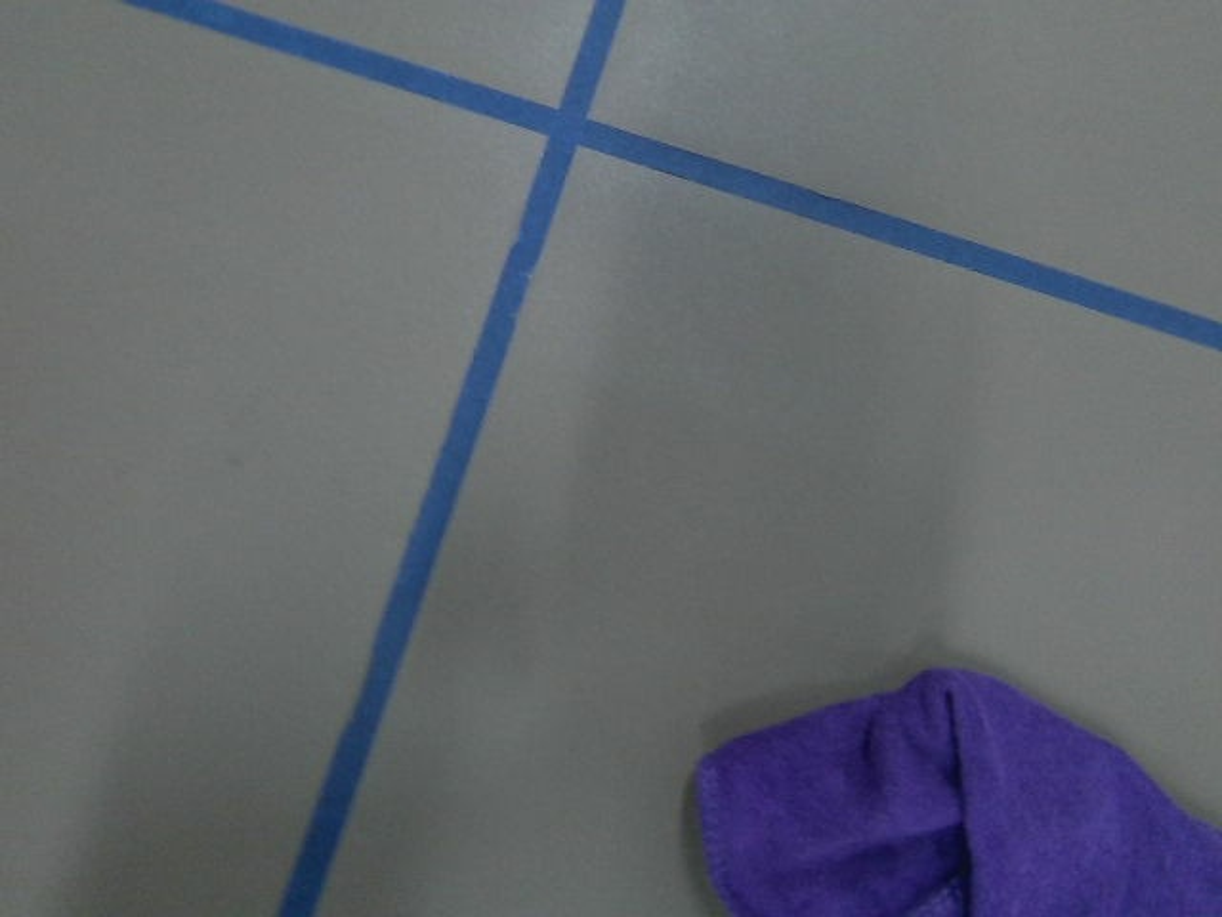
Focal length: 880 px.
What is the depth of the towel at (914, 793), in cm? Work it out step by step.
Actual span ≈ 14.2 cm
Edges: (699, 793), (1163, 793)
Apparent span = 1163 - 699 = 464 px
Distance = focal length * actual span / apparent span = 880 * 14.2 / 464 = 26.9 cm
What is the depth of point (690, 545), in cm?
27.7
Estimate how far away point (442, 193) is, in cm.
28.6
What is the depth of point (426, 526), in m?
0.27
